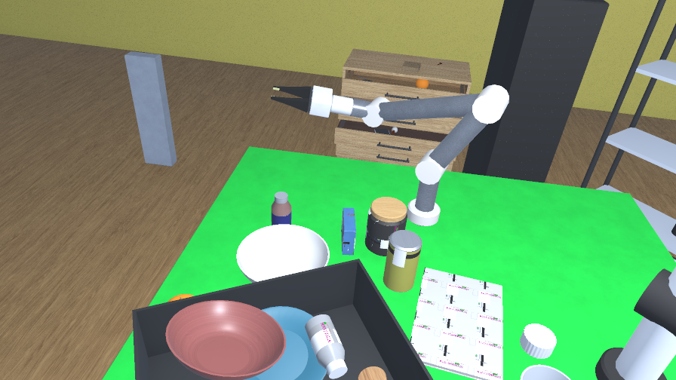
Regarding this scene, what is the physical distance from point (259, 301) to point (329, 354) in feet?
0.637

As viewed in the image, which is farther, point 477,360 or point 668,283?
point 477,360

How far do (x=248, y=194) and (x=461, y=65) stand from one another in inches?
67.00

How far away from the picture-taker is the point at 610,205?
4.302 feet

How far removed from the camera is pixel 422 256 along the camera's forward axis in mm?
1086

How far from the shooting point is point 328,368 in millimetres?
703

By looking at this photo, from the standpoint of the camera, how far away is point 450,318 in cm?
92.6

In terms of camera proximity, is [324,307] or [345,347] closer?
[345,347]

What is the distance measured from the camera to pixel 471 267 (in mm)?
1067

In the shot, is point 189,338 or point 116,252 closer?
point 189,338

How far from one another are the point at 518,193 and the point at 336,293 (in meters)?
0.692

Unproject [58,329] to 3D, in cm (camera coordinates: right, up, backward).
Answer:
(-95.9, -48.0, -161.3)

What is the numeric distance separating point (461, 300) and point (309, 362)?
370mm

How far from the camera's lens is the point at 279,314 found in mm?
807

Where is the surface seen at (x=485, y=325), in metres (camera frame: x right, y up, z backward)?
(0.288, -0.264, -0.917)

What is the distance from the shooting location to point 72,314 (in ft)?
5.477

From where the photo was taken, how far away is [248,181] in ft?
4.276
